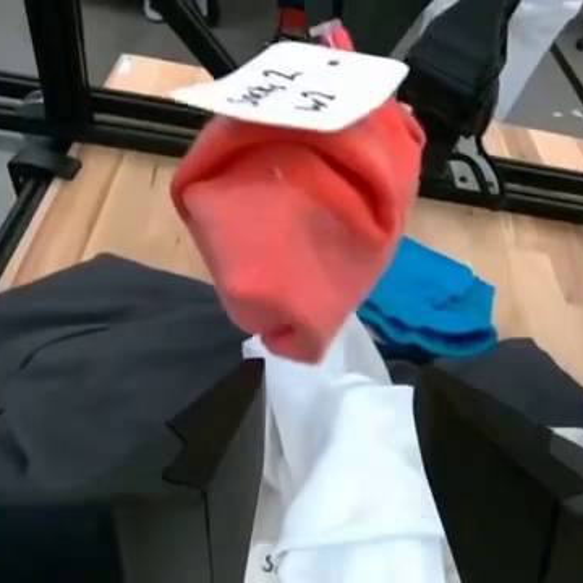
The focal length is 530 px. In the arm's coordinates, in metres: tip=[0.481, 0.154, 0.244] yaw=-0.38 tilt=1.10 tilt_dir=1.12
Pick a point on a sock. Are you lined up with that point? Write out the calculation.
Sock: at (297, 211)
Where the gripper would land if it went straight down: (274, 569)
Offset right in the image: about -0.013 m, after correcting for the viewing angle (in raw pixels, the point is right of the landing spot)
Offset up in the image: about 0.024 m
Image right, in the arm's axes = (cos(yaw), sin(yaw)) = (cos(-0.38), sin(-0.38)) = (0.929, -0.371)
Image up, in the arm's axes = (-sin(yaw), cos(yaw)) = (0.371, 0.929)
Move = offset right * image right + offset up * image up = -0.013 * (0.929, -0.371) + 0.024 * (0.371, 0.929) = (-0.003, 0.027) m
Goal = tip + move = (0.481, 0.154) + (-0.003, 0.027) = (0.478, 0.181) m
Distance to move = sqrt((-0.003)^2 + 0.027^2) = 0.027 m
Lined up (within 0.02 m)? 0.027 >= 0.02, so no
